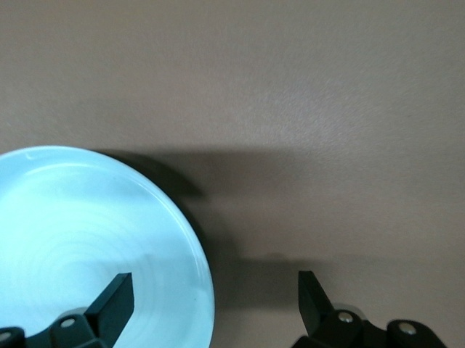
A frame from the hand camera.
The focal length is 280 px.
### Can you see if the pale blue plate at (84, 220) is left of the fingertips? Return a boolean.
true

### Along the tool's pointing axis, how far past the tip is the pale blue plate at (84, 220)?
0.8 in

### Up or down in my own frame, to aim at the pale blue plate at (84, 220)?
up

